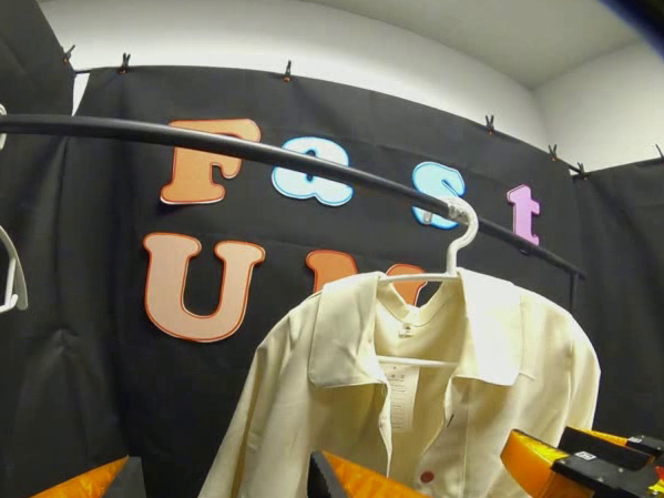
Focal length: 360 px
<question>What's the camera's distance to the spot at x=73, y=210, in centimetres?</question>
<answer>76.0 centimetres</answer>
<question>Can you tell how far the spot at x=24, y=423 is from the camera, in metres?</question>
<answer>0.487 metres</answer>
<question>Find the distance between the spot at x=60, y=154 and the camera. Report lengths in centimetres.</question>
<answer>73.4 centimetres</answer>
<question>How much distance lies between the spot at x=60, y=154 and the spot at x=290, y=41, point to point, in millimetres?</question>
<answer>989 millimetres</answer>
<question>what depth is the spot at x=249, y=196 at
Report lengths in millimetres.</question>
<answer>927 millimetres</answer>
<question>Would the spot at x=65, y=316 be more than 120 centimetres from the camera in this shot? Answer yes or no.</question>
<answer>no</answer>
